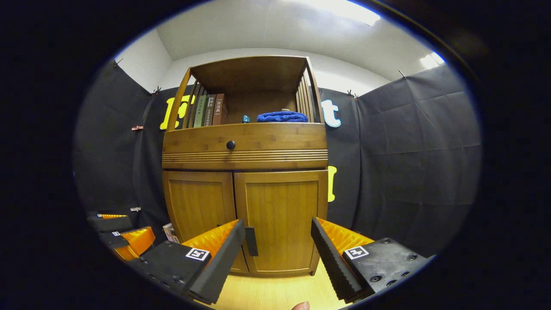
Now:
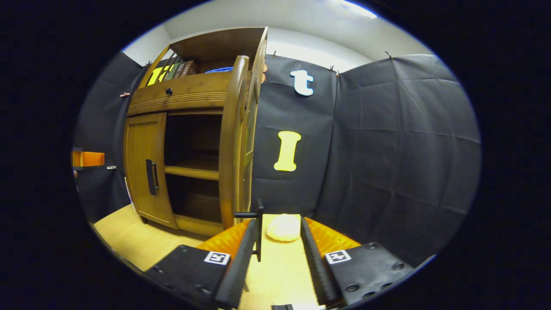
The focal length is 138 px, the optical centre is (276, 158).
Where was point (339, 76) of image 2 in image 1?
[358, 100]
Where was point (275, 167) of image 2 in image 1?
hidden
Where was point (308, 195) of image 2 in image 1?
[345, 219]
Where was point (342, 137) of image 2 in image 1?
[371, 163]
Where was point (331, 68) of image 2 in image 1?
[349, 92]
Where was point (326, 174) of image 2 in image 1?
[359, 198]
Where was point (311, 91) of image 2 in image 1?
[338, 122]
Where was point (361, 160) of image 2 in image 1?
[392, 182]
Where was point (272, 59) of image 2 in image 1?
hidden
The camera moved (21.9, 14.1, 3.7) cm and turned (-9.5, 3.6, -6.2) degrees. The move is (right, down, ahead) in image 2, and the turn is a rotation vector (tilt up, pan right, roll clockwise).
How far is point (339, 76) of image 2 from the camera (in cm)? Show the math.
Same point in image 1: (358, 100)
Lens distortion: too large to triangulate
Estimated depth ≈ 99.9 cm
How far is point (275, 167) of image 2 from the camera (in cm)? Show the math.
Same point in image 1: hidden, so can't triangulate
Estimated depth ≈ 99.6 cm
